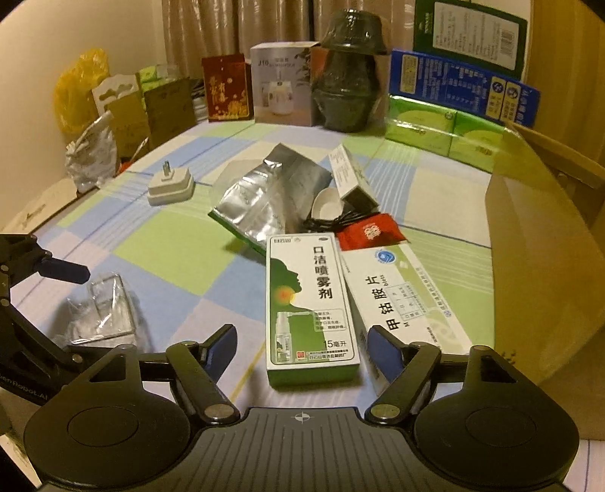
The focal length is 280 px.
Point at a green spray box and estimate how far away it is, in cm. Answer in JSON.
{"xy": [312, 346], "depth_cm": 15.9}
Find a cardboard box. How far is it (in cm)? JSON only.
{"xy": [282, 64], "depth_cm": 45.4}
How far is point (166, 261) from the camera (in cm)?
25.8
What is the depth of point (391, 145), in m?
0.47
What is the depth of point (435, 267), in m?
0.25
